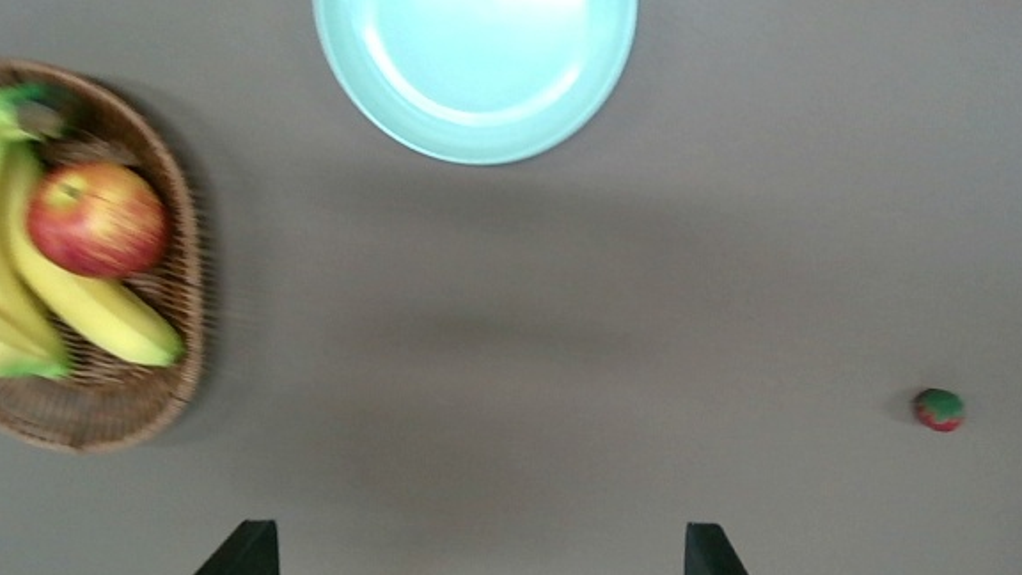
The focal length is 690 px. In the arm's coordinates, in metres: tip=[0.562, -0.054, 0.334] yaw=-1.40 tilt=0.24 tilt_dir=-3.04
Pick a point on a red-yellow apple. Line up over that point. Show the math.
Red-yellow apple: pixel (98, 219)
Going straight down, the gripper lands at: (519, 209)
Offset right in the image ≈ -0.255 m
Offset up in the image ≈ 0.017 m
Image right, in the arm's axes = (cos(yaw), sin(yaw)) = (cos(-1.40), sin(-1.40)) = (0.170, -0.985)
Image up, in the arm's axes = (-sin(yaw), cos(yaw)) = (0.985, 0.170)
Move = offset right · image right + offset up · image up = -0.255 · (0.170, -0.985) + 0.017 · (0.985, 0.170) = (-0.027, 0.254) m
Target = tip + move = (0.562, -0.054) + (-0.027, 0.254) = (0.535, 0.200) m
Distance to move = √((-0.027)² + 0.254²) = 0.255 m
Lined up already (within 0.02 m)? 0.255 ≥ 0.02, so no
